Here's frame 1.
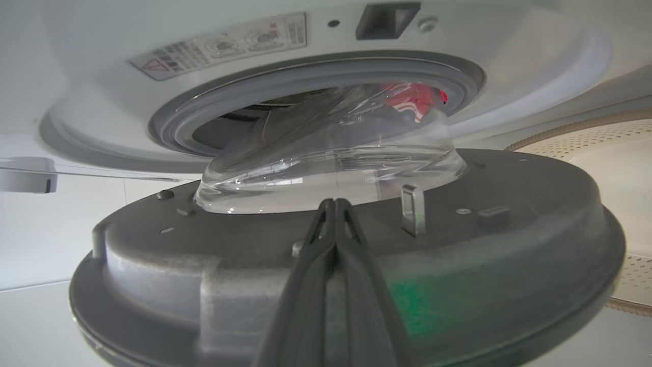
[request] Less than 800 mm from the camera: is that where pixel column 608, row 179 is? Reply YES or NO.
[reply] YES.
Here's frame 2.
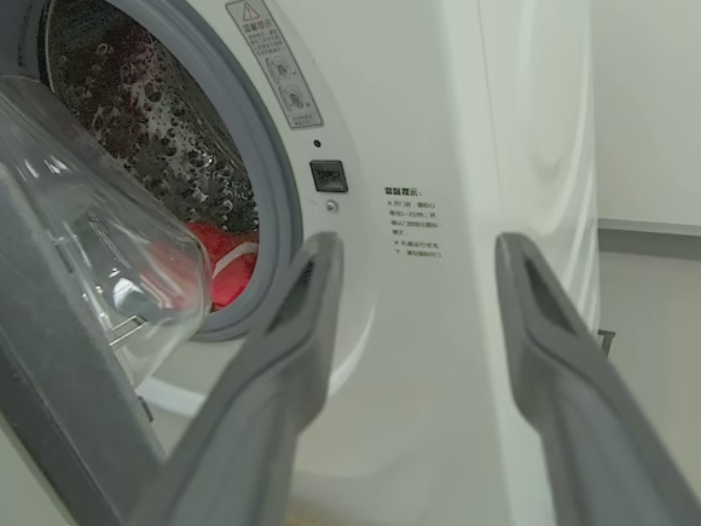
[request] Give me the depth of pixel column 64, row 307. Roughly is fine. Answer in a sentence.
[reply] The photo places pixel column 64, row 307 at a depth of 219 mm.
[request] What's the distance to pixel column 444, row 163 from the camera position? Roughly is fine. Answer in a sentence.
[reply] The z-distance from the camera to pixel column 444, row 163 is 305 mm.
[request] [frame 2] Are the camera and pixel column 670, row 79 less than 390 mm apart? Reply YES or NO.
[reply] NO.
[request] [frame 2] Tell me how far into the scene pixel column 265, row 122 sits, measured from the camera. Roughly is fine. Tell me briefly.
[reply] The depth of pixel column 265, row 122 is 366 mm.
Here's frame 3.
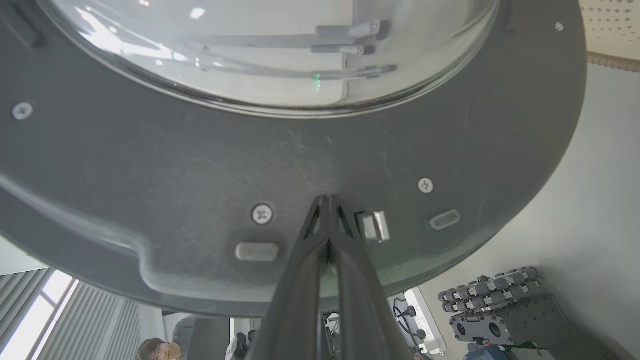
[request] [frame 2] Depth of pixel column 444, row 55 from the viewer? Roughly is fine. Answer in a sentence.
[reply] Looking through the camera, pixel column 444, row 55 is about 274 mm away.
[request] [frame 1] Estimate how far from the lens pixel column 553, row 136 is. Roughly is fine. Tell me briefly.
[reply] The scene depth at pixel column 553, row 136 is 313 mm.
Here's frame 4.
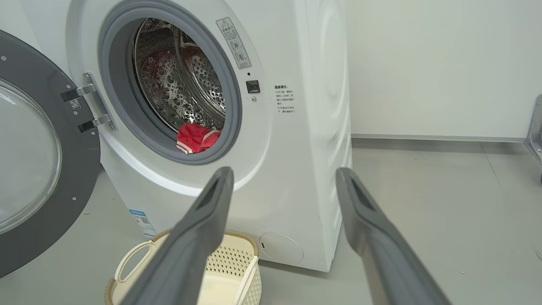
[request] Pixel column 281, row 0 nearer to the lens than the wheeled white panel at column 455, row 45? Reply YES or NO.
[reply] YES.
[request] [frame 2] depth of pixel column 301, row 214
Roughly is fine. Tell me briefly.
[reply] The scene depth at pixel column 301, row 214 is 393 mm.
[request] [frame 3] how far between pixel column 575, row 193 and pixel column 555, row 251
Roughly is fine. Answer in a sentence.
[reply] A straight line from pixel column 575, row 193 to pixel column 555, row 251 would be 107 mm long.
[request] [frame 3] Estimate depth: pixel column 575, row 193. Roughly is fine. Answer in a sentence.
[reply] In camera coordinates, pixel column 575, row 193 has a depth of 387 mm.
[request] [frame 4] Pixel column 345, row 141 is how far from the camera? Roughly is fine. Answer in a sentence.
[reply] The distance from the camera to pixel column 345, row 141 comes out to 739 mm.
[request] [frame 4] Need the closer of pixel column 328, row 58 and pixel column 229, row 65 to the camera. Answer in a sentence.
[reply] Of the two, pixel column 328, row 58 and pixel column 229, row 65, the one nearest the camera is pixel column 229, row 65.
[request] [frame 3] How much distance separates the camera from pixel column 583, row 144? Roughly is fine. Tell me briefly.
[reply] The scene depth at pixel column 583, row 144 is 371 mm.
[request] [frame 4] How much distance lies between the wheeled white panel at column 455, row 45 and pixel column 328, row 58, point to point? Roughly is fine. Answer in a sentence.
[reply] A string stretched from the wheeled white panel at column 455, row 45 to pixel column 328, row 58 would measure 521 mm.
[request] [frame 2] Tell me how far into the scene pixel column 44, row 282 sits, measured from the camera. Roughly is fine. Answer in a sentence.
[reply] From where the picture was taken, pixel column 44, row 282 is about 215 mm away.
